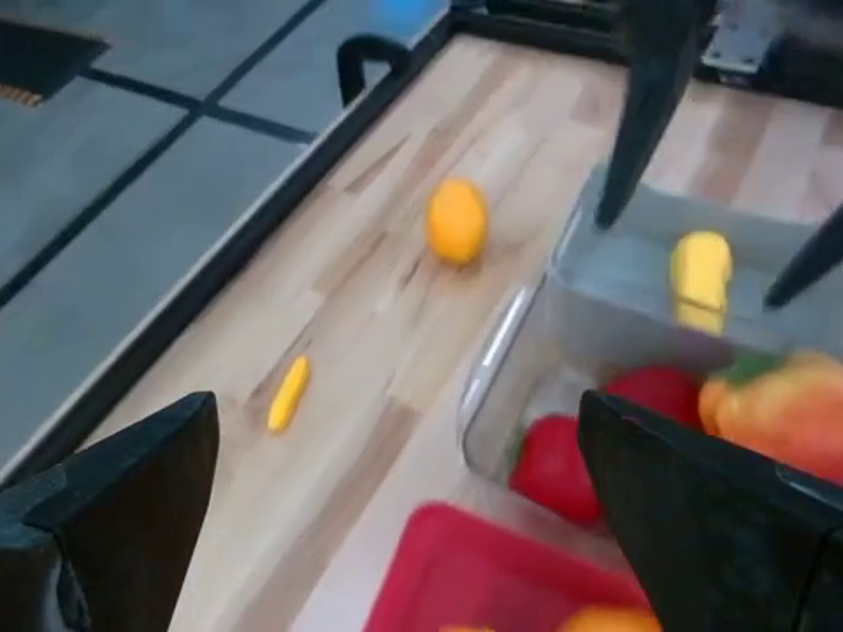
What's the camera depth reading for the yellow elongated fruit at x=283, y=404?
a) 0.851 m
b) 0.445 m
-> b) 0.445 m
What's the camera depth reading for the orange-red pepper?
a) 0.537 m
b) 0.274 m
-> b) 0.274 m
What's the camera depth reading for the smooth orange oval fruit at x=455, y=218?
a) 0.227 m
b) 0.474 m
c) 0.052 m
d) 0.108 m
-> b) 0.474 m
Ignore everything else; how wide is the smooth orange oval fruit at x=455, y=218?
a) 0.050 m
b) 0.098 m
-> a) 0.050 m
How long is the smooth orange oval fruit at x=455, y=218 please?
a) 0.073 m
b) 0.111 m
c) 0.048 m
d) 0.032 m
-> a) 0.073 m
